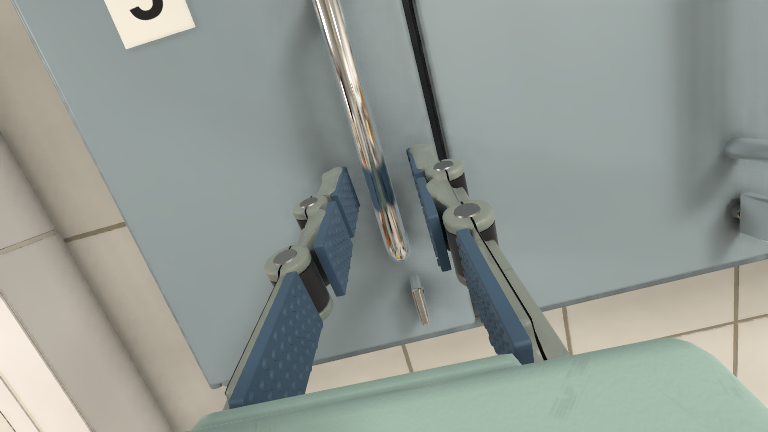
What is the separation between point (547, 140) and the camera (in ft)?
0.66

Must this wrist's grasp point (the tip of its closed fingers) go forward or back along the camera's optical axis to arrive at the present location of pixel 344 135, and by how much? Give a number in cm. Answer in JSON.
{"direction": "forward", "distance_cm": 3.1}

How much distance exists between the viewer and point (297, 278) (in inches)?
4.38

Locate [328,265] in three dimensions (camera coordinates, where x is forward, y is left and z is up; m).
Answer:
(0.125, 0.020, -0.018)

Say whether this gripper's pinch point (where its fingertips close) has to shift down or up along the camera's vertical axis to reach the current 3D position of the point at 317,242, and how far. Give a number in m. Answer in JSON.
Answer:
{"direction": "down", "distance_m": 0.019}

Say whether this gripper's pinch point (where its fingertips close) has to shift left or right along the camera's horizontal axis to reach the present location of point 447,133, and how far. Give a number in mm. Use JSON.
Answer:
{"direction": "right", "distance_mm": 37}

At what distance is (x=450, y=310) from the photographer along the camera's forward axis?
234 mm

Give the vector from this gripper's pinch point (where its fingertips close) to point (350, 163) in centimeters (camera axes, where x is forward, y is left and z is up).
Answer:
(3.6, 1.9, 2.0)

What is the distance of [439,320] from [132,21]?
245 mm

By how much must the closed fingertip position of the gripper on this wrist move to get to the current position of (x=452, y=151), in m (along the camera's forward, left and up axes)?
(0.034, -0.040, 0.027)

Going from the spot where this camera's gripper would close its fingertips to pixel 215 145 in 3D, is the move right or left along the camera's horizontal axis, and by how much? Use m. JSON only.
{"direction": "left", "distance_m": 0.096}

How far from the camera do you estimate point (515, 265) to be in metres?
0.23

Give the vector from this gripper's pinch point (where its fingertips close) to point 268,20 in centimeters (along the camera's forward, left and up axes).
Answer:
(1.4, 5.9, 9.2)

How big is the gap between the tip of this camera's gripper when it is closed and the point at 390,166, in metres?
0.04

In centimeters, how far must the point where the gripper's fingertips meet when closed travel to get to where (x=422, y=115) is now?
5.8

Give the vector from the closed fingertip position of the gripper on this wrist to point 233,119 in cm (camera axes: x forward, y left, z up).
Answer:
(2.9, 8.4, 4.4)

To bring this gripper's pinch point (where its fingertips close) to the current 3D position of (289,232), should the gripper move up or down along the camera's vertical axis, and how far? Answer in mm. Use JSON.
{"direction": "down", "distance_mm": 20}

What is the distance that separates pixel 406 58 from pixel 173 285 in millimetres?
201

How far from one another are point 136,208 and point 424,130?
0.586 ft

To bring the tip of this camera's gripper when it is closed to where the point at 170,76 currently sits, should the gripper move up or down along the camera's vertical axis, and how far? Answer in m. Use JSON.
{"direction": "up", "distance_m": 0.066}
